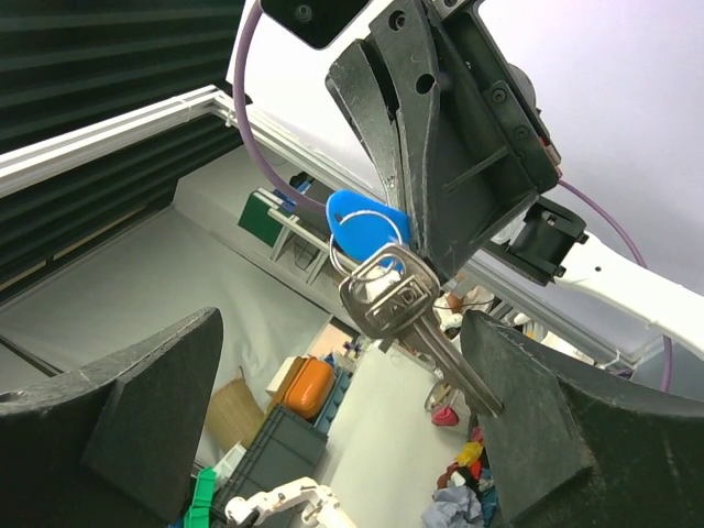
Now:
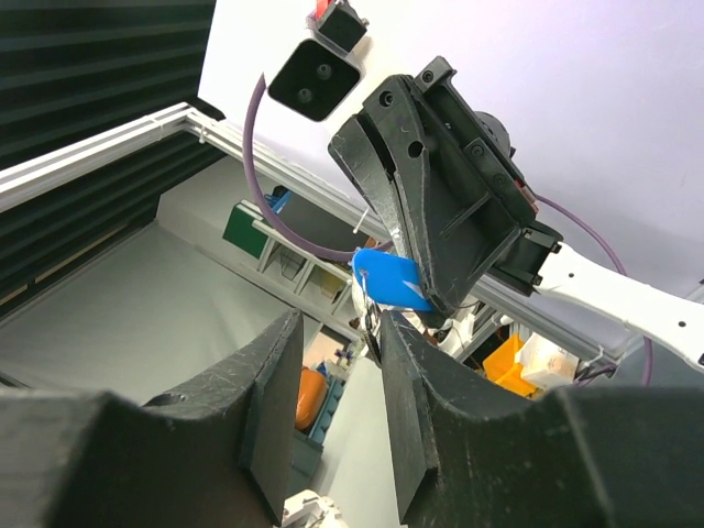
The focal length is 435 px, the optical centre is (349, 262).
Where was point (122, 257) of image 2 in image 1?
[138, 239]
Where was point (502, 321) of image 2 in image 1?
[516, 321]
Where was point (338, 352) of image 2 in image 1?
[346, 344]
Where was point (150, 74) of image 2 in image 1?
[174, 58]
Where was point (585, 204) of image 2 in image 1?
[612, 205]
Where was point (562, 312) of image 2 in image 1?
[580, 314]
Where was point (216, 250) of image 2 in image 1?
[230, 236]
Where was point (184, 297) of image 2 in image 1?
[197, 281]
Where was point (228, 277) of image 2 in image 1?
[241, 264]
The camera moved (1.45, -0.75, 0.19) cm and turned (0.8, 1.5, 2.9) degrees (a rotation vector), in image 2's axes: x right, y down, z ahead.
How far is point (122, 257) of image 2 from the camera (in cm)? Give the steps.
Match in image 1: (138, 239)
Lens distortion: small
Without the rotation = (138, 239) rotated by (-0.8, -1.5, -2.9) degrees = (123, 256)
Disparity in x = 123 - 122 = 1 px, too small to triangulate
Estimated depth ≈ 340.3 cm
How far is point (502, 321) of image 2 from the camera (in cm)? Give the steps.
Match in image 1: (516, 321)
Lens distortion: small
Without the rotation = (516, 321) rotated by (-0.8, -1.5, -2.9) degrees = (506, 318)
Disparity in x = 506 - 502 = 4 px, too small to triangulate
Estimated depth ≈ 134.3 cm
